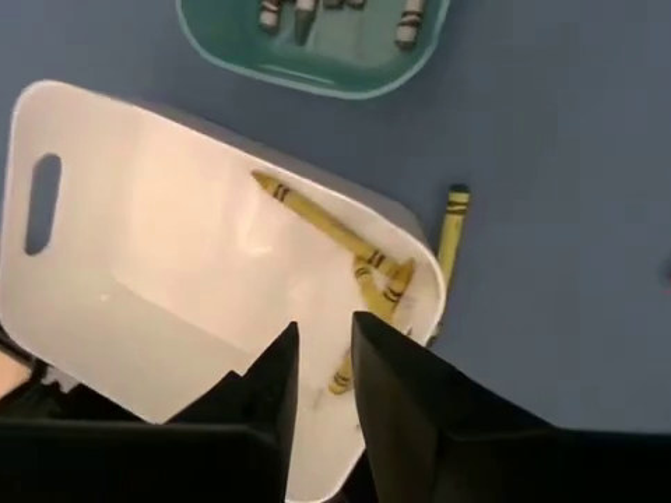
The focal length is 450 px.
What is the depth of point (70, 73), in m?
0.271
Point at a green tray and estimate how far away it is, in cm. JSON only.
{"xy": [348, 64], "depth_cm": 21.3}
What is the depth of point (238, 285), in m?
0.271
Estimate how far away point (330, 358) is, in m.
0.265
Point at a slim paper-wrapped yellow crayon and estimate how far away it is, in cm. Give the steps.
Position in the image: (284, 194)
Edges: (253, 171), (394, 270)
Apparent span = sqrt((394 - 253)^2 + (270 - 171)^2) = 172 px
Actual span: about 9.1 cm
Depth = focal length * actual span / apparent span = 450 * 9.1 / 172 = 23.8 cm
